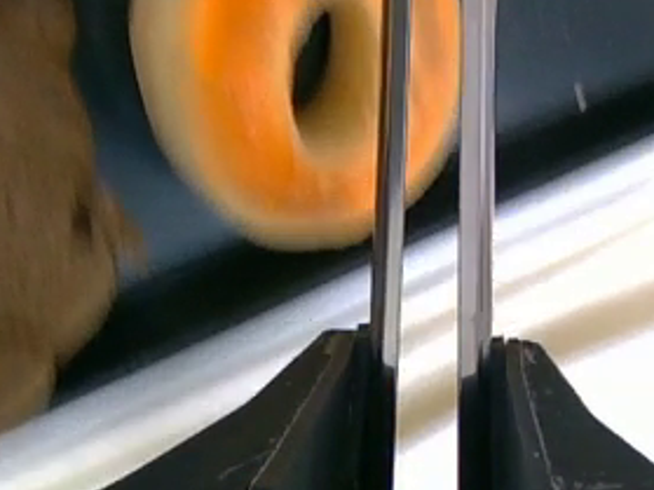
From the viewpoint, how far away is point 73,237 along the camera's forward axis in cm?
20.6

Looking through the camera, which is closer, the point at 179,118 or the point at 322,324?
the point at 179,118

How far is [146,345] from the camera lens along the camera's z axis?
0.253 m

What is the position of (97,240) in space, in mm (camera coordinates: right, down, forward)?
(-49, -1, 209)

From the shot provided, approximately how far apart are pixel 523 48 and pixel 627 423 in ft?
0.532

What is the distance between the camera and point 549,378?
119mm

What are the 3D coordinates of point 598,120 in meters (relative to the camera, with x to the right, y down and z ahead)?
(0.092, -0.042, 0.302)

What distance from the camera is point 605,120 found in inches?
11.91

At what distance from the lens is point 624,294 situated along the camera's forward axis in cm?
33.2

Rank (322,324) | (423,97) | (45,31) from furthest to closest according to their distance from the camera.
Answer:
(322,324)
(423,97)
(45,31)

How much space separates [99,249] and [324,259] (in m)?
0.077

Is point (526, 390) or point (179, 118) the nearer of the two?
point (526, 390)

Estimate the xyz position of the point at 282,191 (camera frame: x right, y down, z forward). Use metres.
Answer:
(-0.010, -0.013, 0.231)

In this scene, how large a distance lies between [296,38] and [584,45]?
0.122 meters

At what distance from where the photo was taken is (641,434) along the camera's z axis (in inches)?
14.35

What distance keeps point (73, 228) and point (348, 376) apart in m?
0.095

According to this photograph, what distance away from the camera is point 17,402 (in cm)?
19.9

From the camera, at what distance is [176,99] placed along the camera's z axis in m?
0.215

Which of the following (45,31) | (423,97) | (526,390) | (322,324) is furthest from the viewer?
(322,324)

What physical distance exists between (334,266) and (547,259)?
0.288 feet

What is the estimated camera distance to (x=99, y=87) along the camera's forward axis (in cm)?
24.2
